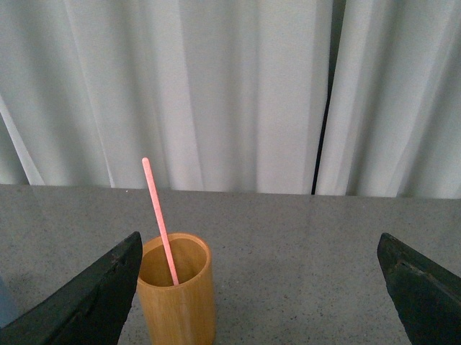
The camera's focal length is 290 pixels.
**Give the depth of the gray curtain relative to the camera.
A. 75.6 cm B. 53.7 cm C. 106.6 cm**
B

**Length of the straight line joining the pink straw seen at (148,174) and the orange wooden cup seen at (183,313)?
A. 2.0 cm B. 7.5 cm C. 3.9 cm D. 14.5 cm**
D

